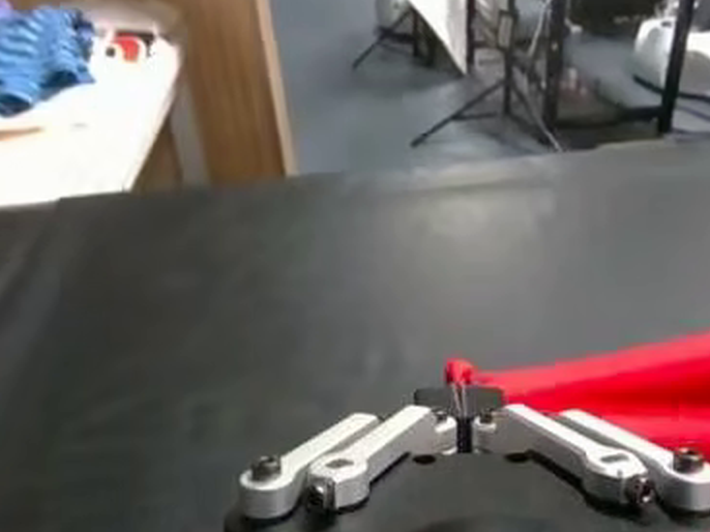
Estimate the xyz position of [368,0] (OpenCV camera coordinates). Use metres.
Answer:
(0.098, -1.806, 4.289)

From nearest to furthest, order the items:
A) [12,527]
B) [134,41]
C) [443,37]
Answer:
[12,527] → [134,41] → [443,37]

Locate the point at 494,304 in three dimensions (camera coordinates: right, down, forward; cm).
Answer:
(8.6, 2.3, 38.3)

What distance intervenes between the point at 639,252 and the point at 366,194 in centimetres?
20.9

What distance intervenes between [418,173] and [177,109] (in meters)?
0.635

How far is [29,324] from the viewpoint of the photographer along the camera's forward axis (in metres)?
0.405

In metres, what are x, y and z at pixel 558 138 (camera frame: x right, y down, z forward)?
(0.772, -0.485, 2.327)

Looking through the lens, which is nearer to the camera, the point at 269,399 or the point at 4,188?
the point at 269,399

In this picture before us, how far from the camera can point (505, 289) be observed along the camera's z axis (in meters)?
0.394

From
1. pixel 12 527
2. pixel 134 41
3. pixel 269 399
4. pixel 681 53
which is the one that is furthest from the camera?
pixel 681 53

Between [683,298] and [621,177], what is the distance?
0.518 feet

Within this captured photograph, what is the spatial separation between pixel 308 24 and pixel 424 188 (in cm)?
366.8

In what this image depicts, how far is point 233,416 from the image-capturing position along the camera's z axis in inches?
12.95

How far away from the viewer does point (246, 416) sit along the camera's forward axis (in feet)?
1.080

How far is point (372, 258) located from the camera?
43.3 centimetres

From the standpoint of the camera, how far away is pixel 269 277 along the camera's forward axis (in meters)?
0.425

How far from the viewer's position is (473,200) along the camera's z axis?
0.483 meters

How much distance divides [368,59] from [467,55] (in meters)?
0.519

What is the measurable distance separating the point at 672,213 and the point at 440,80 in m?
2.654

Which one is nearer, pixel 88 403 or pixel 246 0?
pixel 88 403

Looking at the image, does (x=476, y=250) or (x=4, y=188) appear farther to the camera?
(x=4, y=188)

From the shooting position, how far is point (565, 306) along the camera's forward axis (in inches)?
14.79

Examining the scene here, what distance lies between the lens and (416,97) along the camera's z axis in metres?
2.798
